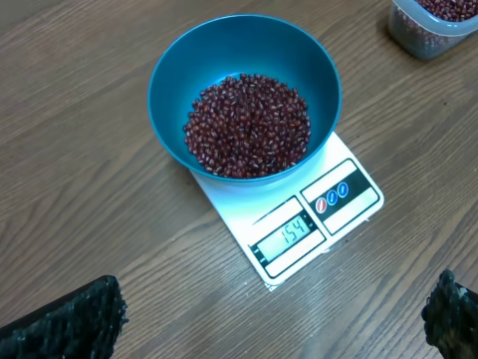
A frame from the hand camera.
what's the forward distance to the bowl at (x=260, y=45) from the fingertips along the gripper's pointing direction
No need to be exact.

about 287 mm

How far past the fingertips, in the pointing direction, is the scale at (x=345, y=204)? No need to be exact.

about 220 mm

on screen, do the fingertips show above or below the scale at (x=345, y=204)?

below

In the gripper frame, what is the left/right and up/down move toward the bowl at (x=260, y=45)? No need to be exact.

21 mm to the left / 51 mm up

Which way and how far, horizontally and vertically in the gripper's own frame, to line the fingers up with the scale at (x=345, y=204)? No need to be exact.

66 mm to the right / 98 mm down

